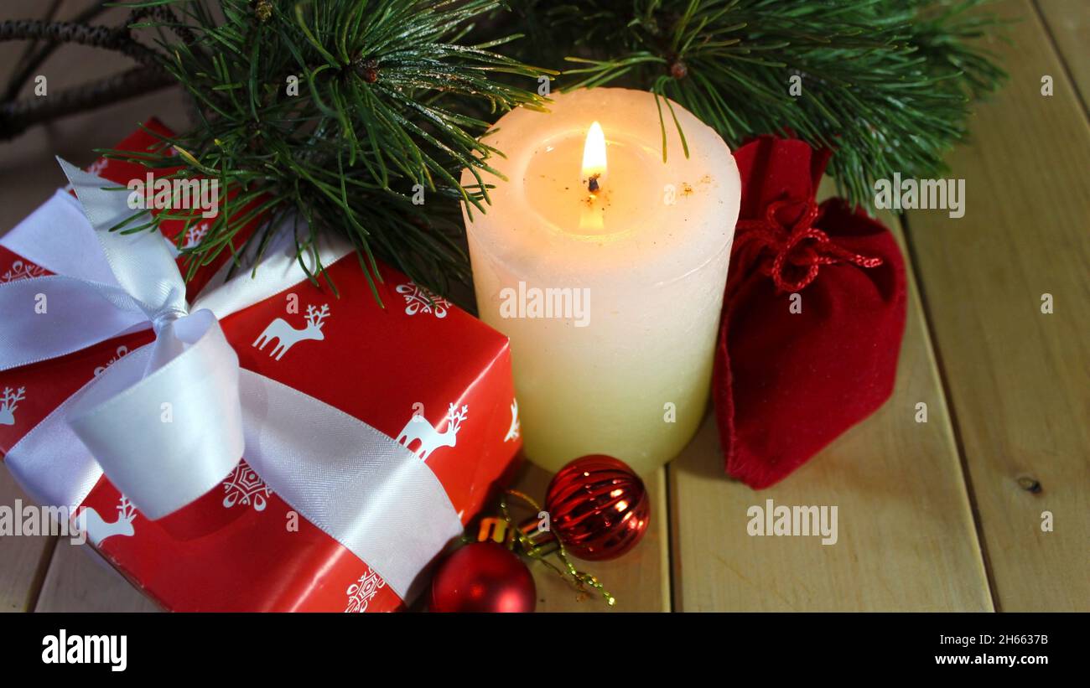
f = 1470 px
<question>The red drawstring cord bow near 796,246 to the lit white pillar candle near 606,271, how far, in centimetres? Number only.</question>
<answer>8.5</answer>
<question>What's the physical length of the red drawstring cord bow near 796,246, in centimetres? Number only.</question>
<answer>4.2</answer>
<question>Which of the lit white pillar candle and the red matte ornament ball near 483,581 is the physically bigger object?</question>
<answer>lit white pillar candle</answer>
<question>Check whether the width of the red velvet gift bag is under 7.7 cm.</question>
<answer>Yes</answer>
